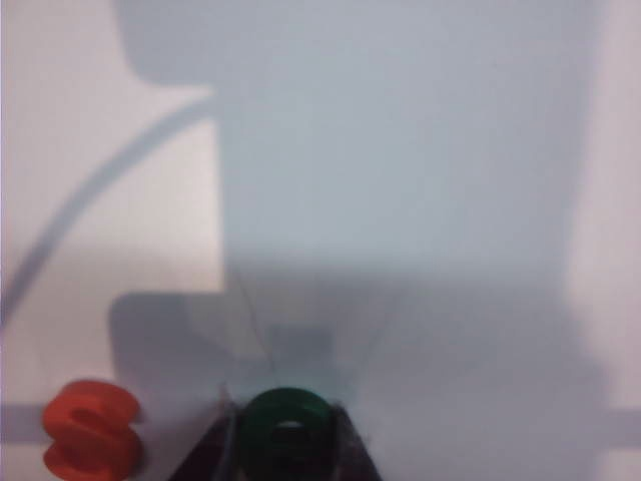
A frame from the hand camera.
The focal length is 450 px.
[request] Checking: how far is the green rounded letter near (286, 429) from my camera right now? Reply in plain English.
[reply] Along the camera's viewing axis, the green rounded letter near (286, 429) is 9.6cm out.
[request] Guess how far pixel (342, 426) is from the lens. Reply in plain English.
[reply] Pixel (342, 426) is at a depth of 8.9cm.
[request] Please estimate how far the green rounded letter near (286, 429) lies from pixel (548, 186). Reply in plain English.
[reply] Taking depth into account, the green rounded letter near (286, 429) and pixel (548, 186) are 7.3cm apart.
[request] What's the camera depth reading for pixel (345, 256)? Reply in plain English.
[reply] The distance between the camera and pixel (345, 256) comes out to 9.5cm.
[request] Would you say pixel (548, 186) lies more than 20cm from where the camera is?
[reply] nope
